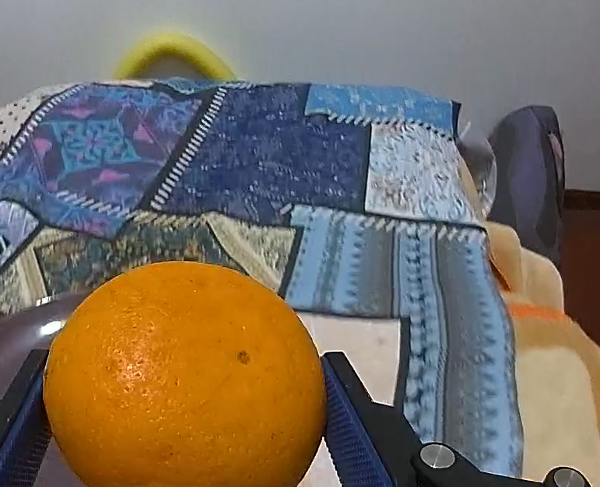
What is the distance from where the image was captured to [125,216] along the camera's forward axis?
445 millimetres

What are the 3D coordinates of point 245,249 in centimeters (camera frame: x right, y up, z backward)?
(-4.7, -0.5, -41.4)

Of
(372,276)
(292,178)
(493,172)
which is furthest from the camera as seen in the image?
(493,172)

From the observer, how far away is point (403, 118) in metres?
0.551

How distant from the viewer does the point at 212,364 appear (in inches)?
3.44

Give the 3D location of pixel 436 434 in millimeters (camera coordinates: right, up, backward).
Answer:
(88, -114, -271)

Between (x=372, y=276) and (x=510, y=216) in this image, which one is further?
(x=510, y=216)

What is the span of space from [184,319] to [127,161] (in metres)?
0.461

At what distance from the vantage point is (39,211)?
16.30 inches

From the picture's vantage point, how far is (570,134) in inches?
57.51

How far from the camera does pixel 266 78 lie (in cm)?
132.3

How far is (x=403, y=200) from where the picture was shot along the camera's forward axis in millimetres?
473

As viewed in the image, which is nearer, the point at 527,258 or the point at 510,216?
the point at 527,258

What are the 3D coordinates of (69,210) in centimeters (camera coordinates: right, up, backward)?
(-22.5, 3.3, -43.5)

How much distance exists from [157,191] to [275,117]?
0.176 metres

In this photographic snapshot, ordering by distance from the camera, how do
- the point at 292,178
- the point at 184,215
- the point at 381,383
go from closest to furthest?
the point at 381,383 → the point at 184,215 → the point at 292,178

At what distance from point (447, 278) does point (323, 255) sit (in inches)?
4.34

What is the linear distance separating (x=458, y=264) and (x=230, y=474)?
37.2 cm

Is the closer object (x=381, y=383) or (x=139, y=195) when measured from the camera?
(x=381, y=383)

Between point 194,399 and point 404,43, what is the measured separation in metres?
1.374

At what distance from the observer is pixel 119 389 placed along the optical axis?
0.081 metres

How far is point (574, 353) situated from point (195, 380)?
1.108ft

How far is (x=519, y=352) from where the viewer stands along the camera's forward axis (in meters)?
0.317
